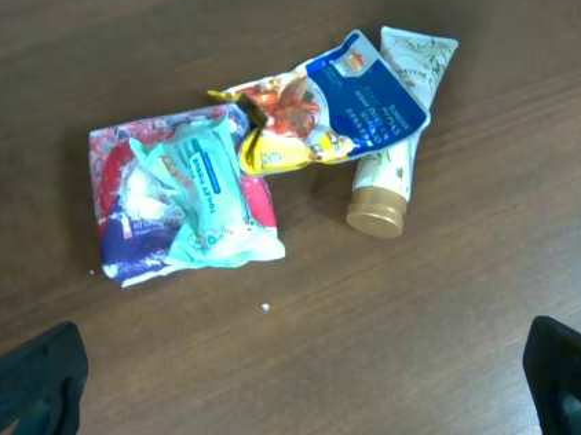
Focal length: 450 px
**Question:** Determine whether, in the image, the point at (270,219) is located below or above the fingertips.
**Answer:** Above.

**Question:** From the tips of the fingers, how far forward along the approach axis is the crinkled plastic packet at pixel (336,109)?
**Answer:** 314 mm.

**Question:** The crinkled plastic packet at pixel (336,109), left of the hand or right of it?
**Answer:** Right.

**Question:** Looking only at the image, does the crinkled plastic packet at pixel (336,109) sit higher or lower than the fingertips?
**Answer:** Higher.

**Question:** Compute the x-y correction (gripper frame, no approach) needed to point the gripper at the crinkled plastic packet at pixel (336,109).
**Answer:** Right: 25 mm; down: 39 mm.

